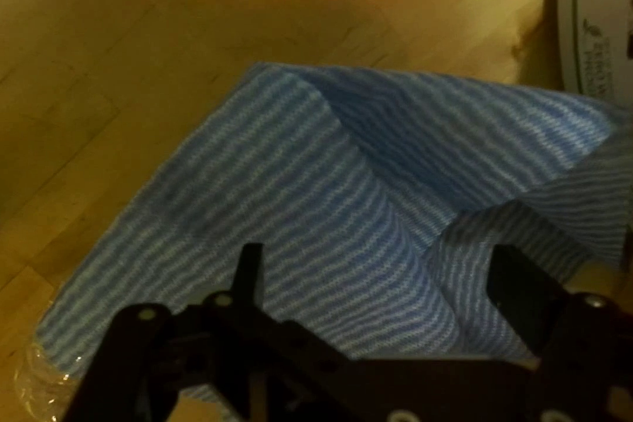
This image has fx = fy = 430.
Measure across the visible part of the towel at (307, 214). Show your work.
True size: about 21.5 cm
Edge pixels: (114, 222), (630, 203)
Size in pixels = sqrt((630 - 114)^2 + (222 - 203)^2) = 516 px
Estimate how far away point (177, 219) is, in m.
0.163
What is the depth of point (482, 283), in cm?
24.9
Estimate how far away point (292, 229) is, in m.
0.171
